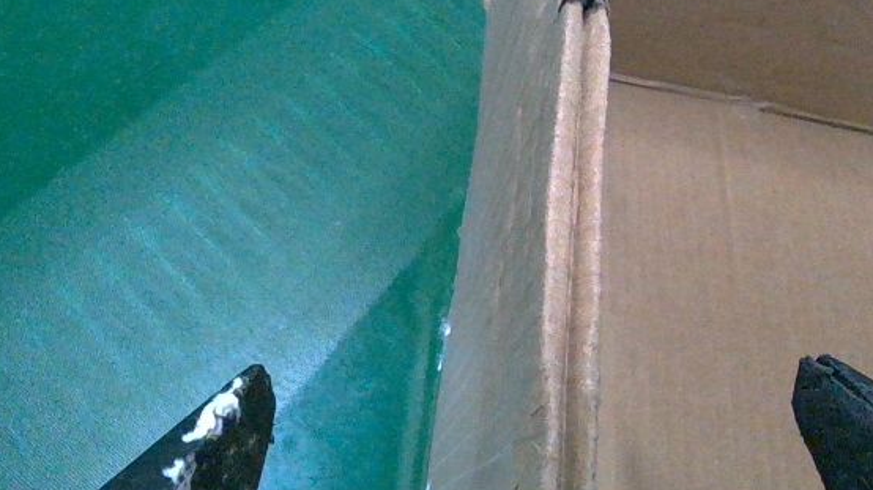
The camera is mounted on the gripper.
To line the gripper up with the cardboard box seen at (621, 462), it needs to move 2 in to the right.
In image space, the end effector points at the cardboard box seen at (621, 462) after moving down.
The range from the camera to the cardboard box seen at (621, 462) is 11 in.
